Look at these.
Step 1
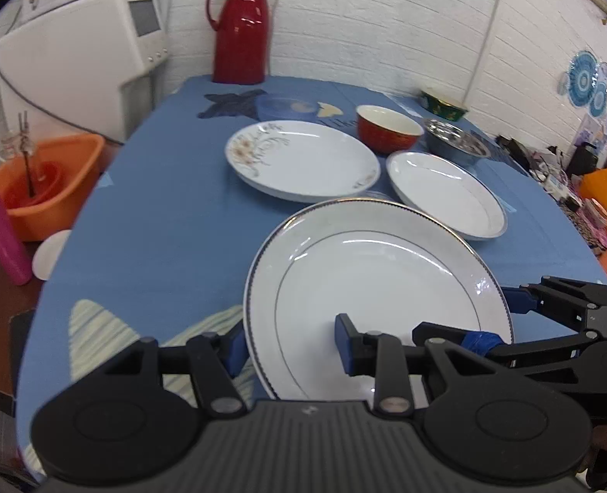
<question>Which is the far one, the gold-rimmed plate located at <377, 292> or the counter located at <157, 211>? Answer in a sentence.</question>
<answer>The counter is further away.</answer>
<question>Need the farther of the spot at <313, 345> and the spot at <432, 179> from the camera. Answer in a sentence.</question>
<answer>The spot at <432, 179> is more distant.</answer>
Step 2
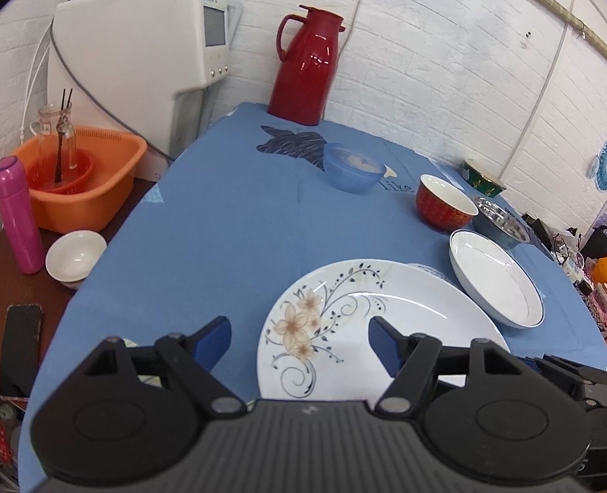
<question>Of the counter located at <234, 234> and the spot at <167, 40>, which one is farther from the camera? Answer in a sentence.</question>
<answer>The spot at <167, 40>, it's more distant.</answer>
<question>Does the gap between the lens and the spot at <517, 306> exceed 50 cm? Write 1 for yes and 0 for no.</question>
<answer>0</answer>
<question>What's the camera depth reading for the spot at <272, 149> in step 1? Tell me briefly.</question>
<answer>About 35.8 cm from the camera.</answer>
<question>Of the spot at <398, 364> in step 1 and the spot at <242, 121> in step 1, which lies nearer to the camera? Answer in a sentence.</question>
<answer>The spot at <398, 364> in step 1 is the nearer one.</answer>
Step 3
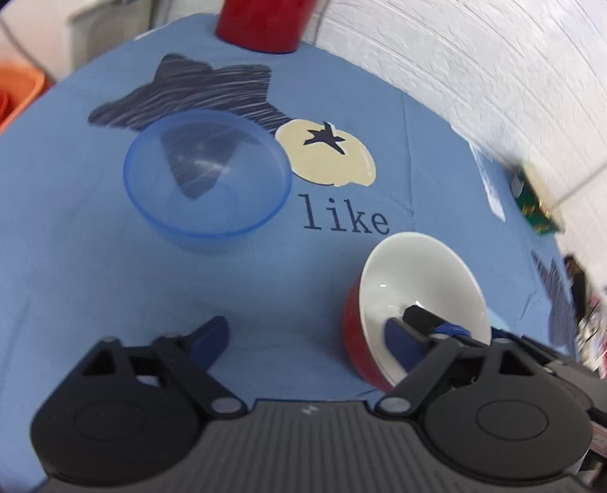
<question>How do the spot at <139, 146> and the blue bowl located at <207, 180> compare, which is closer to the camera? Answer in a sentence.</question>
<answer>The spot at <139, 146> is nearer.</answer>
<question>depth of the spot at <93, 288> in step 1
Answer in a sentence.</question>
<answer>Its depth is about 18.8 cm.</answer>
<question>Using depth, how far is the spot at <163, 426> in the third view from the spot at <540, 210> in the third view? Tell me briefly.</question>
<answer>About 56.9 cm apart.</answer>
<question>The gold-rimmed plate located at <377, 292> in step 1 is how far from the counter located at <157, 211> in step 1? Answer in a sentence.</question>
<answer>It comes to 22.0 cm.</answer>
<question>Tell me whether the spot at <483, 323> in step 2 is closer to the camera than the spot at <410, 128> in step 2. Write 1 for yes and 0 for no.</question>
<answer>1</answer>
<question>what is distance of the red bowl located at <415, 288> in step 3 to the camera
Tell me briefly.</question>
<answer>Looks like 19.1 cm.</answer>
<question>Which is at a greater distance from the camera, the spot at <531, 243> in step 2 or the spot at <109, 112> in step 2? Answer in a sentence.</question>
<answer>The spot at <531, 243> in step 2 is more distant.</answer>
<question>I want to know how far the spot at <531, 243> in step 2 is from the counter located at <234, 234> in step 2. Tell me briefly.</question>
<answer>Around 70.8 cm, point to point.</answer>
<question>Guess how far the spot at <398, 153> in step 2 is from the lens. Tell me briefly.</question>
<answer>About 69.8 cm.</answer>
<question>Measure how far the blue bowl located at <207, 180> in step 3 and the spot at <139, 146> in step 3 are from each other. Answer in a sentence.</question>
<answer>My estimate is 6.3 cm.</answer>
